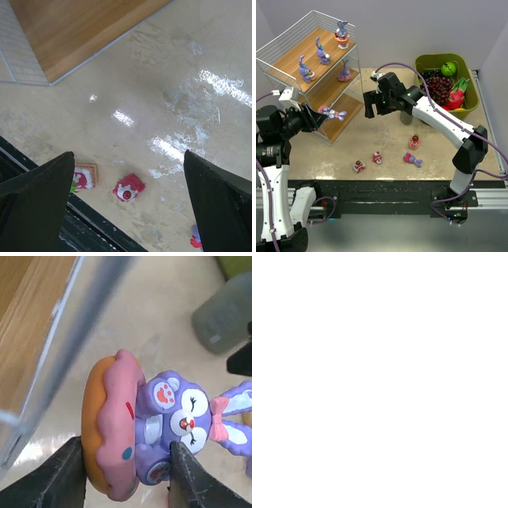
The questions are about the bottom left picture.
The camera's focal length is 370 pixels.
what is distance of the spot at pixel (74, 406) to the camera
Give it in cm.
46.9cm
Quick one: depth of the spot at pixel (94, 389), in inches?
5.2in
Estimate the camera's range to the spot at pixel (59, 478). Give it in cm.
9.9cm
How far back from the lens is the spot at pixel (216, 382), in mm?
574mm
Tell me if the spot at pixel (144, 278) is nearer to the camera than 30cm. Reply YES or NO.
NO
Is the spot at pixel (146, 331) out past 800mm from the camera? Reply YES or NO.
NO
